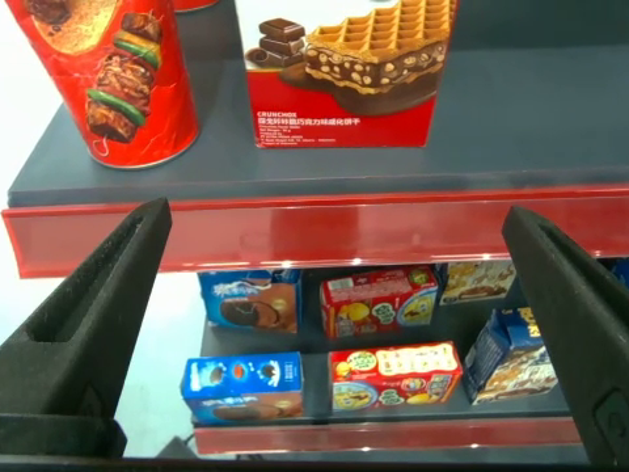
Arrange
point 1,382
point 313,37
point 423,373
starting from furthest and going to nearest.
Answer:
point 423,373 → point 313,37 → point 1,382

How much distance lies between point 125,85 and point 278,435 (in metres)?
0.446

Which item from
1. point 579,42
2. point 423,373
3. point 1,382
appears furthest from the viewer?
point 423,373

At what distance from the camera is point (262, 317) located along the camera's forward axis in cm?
58.0

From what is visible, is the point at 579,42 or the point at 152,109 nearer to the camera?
the point at 152,109

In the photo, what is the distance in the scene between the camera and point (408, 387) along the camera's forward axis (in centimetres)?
49.0

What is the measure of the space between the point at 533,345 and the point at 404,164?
0.313m

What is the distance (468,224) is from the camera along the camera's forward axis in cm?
21.5

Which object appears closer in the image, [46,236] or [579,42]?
[46,236]

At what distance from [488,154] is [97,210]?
19.7 cm

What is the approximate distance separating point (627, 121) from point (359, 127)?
0.158 meters

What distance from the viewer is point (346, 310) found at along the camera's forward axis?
1.783 ft

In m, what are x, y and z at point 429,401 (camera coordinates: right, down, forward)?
(0.139, 0.199, 0.519)

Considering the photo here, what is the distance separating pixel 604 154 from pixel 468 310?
402 millimetres

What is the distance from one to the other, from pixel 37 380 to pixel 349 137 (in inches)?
7.09

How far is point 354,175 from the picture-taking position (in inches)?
8.28

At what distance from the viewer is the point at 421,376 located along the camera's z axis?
0.476 meters

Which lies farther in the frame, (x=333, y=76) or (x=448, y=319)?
(x=448, y=319)

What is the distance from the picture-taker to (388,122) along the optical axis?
21.4 centimetres

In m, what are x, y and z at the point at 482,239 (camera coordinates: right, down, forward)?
(0.085, 0.002, 0.218)

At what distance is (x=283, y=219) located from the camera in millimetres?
209

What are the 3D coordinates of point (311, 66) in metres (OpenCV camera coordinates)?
(-0.001, -0.076, 0.193)

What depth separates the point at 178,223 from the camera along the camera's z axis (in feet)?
0.692
